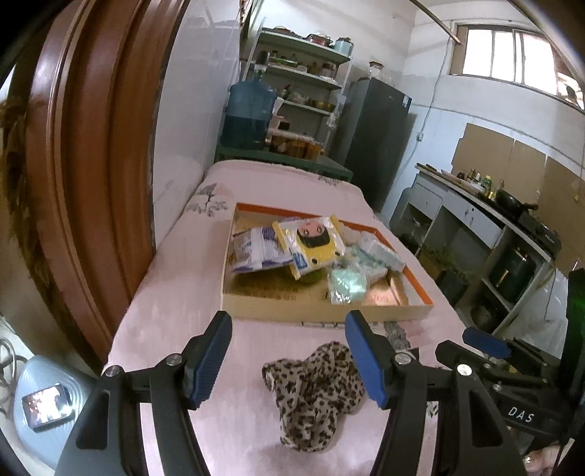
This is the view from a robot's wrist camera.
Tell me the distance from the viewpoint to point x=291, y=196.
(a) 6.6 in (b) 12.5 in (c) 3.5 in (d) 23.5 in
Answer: (d)
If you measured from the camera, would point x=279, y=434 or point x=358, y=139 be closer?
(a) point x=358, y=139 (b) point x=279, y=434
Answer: (b)
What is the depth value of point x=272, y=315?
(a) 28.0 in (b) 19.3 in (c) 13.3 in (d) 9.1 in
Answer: (d)
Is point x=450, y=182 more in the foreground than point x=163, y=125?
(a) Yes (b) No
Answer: (b)
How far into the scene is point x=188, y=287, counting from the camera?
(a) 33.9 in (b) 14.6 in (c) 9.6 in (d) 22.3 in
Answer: (c)
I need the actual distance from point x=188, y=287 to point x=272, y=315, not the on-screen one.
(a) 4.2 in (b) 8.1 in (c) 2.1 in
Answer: (a)
